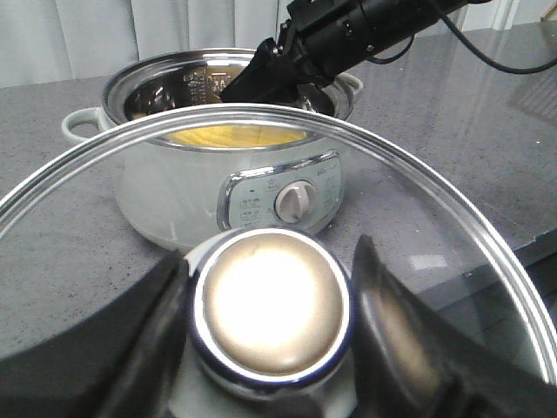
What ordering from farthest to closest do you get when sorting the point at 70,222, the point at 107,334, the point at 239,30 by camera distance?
1. the point at 239,30
2. the point at 70,222
3. the point at 107,334

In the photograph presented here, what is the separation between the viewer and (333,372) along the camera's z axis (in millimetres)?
100

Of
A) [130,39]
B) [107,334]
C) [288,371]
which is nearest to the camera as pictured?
[107,334]

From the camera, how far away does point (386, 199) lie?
0.509 metres

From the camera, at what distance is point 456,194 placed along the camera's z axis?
7.41 inches

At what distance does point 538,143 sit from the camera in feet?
2.100

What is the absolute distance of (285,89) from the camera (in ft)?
1.170

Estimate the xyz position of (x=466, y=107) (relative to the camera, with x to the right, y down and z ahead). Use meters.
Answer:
(0.321, -0.141, 0.739)

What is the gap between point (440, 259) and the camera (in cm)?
43.2

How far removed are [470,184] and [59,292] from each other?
0.475 meters

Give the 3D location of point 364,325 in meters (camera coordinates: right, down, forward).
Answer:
(0.020, 0.032, 0.102)

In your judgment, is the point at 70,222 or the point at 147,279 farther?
the point at 70,222

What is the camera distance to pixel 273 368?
97 millimetres

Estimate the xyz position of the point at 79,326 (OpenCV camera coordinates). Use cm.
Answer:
(-3.6, 2.5, 7.8)

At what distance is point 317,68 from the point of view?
354 mm

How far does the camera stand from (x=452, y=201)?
0.624ft

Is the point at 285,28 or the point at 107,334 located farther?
the point at 285,28

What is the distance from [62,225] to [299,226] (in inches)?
10.13

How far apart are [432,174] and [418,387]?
0.433 feet

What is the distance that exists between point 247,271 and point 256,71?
0.890 ft

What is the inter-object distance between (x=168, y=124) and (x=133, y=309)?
135 millimetres

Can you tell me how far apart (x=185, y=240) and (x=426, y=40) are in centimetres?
92.0

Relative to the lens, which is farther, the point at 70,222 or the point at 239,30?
the point at 239,30
